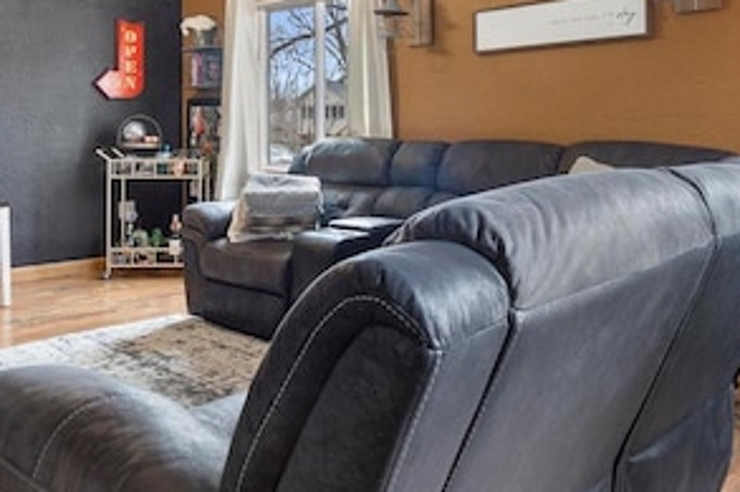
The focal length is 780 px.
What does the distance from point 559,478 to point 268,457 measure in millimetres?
617

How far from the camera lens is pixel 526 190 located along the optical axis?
40.1 inches

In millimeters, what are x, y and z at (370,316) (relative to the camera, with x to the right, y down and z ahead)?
(0, 65, 770)

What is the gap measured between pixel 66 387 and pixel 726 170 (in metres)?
1.24

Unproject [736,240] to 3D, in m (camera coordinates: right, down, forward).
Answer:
(0.65, -0.01, 1.40)

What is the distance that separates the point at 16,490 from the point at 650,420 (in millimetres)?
1155

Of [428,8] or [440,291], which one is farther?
[428,8]

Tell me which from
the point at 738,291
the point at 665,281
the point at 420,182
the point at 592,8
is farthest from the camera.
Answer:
the point at 420,182

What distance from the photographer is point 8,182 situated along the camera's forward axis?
5.39 meters

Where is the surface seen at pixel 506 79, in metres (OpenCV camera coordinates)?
(0.71, -0.87, 3.98)

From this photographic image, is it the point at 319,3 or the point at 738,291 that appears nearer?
the point at 738,291

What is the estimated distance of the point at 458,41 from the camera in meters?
4.21

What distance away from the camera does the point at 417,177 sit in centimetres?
417

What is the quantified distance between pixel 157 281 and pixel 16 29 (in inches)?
78.9

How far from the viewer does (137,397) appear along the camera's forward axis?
1256mm

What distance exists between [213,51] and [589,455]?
16.6 feet

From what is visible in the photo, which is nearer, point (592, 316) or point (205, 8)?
point (592, 316)

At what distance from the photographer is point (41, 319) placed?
4.32m

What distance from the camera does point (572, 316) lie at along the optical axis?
38.3 inches

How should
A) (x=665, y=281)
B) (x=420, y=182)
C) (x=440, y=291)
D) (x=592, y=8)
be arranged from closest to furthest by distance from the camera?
(x=440, y=291)
(x=665, y=281)
(x=592, y=8)
(x=420, y=182)

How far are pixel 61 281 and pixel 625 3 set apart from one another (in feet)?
13.2

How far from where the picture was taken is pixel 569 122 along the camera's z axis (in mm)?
3726

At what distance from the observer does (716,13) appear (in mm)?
3126
